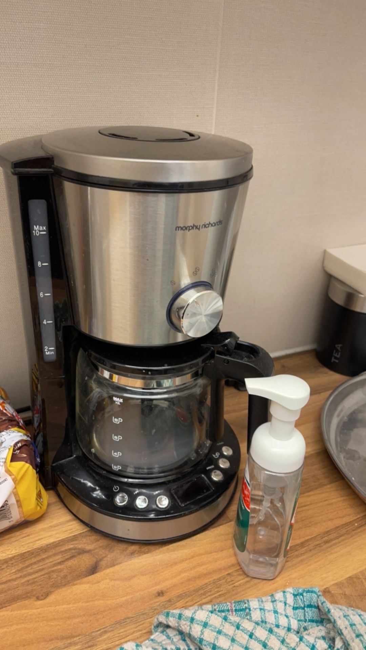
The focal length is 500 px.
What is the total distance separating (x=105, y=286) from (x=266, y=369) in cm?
19

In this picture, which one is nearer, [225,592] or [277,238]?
[225,592]

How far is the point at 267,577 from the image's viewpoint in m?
0.58

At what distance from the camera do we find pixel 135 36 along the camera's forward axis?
64 centimetres

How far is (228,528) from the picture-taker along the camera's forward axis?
2.10 ft

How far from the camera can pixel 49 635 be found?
51 cm

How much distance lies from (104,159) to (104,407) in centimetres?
31

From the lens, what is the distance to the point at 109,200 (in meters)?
0.45

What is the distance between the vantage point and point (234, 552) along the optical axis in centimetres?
61

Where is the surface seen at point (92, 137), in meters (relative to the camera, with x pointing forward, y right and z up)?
(0.50, -0.09, 0.19)

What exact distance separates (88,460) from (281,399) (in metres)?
0.29

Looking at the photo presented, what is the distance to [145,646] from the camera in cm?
49

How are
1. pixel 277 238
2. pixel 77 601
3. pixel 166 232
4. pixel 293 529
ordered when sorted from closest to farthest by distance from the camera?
pixel 166 232
pixel 77 601
pixel 293 529
pixel 277 238

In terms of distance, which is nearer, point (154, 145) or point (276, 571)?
point (154, 145)

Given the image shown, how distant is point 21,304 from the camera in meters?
0.59

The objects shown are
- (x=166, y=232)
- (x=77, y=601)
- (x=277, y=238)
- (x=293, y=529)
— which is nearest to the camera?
(x=166, y=232)

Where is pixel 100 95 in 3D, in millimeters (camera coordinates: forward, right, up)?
(652, -108, 302)

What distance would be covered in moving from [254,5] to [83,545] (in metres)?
0.75

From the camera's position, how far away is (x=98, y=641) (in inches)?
20.1

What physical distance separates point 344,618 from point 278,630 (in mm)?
70

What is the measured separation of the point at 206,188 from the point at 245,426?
18.3 inches

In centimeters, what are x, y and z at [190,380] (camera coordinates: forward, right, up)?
(58, 1, -6)

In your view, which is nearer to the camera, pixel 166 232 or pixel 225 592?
pixel 166 232
